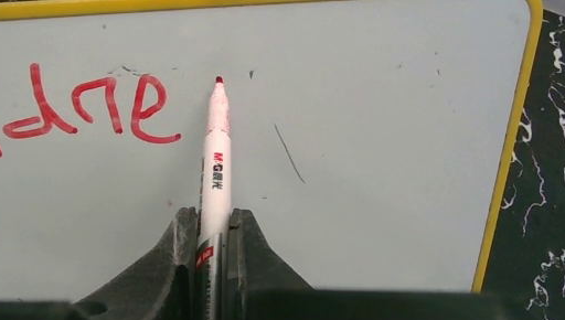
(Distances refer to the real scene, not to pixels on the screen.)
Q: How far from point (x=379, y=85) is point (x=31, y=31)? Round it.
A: about 6 inches
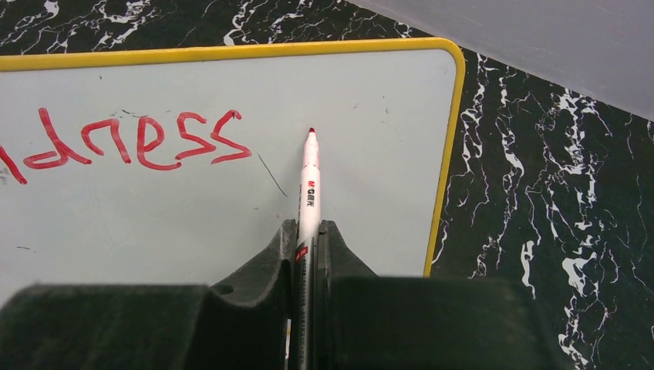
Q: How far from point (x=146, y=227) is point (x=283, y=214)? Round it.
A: about 3 inches
